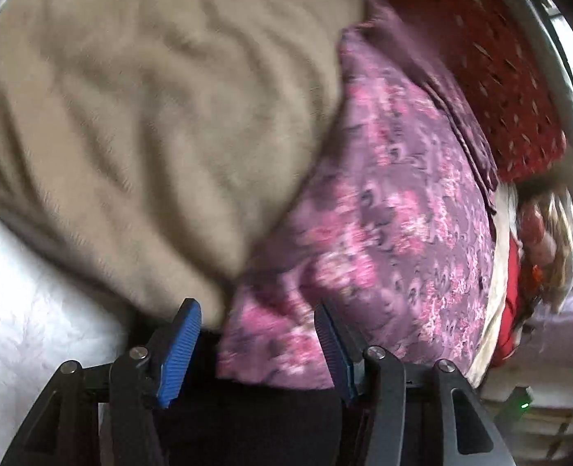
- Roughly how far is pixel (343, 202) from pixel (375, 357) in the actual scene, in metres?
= 0.079
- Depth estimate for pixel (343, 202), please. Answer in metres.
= 0.127
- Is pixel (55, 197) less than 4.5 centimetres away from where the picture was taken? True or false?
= False
